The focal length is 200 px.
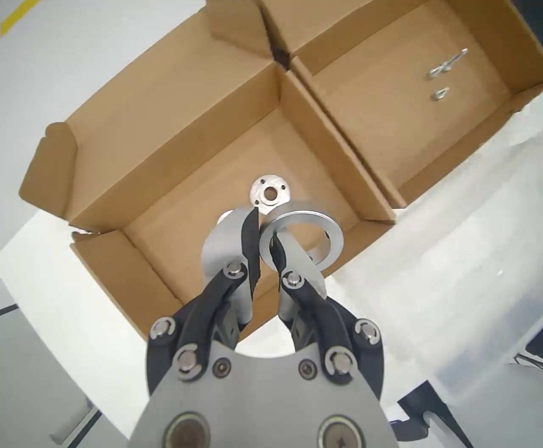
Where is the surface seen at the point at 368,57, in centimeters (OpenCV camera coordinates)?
(14.8, -24.4, 27.5)

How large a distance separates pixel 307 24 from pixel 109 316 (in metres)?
0.47

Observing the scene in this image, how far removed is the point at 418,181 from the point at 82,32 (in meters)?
0.67

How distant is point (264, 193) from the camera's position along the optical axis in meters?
0.28

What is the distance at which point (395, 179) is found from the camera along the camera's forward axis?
28.5 centimetres

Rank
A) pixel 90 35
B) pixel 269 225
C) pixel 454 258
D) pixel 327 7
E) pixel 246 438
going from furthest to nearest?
pixel 90 35 > pixel 454 258 > pixel 327 7 > pixel 269 225 > pixel 246 438

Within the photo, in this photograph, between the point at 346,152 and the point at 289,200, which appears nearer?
the point at 346,152

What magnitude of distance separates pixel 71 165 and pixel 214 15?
0.32m

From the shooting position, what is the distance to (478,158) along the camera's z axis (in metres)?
0.28

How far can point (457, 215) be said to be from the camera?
29.1 centimetres

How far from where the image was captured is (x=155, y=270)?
29.4cm

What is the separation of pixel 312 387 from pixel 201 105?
26.7 centimetres

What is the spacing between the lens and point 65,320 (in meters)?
0.30

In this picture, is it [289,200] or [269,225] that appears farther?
[289,200]

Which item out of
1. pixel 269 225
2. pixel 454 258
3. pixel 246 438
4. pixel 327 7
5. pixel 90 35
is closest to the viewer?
pixel 246 438

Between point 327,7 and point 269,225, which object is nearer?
point 269,225

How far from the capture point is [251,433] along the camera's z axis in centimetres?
4.4

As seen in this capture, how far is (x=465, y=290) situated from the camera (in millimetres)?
301

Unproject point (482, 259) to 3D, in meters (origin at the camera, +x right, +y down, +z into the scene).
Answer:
(0.346, 0.051, 0.297)

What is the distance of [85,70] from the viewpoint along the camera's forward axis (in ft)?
1.18

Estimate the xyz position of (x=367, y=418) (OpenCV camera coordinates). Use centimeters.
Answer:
(2.6, 4.9, 4.8)

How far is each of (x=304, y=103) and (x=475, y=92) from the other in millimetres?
291

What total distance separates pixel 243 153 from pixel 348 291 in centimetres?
25.1
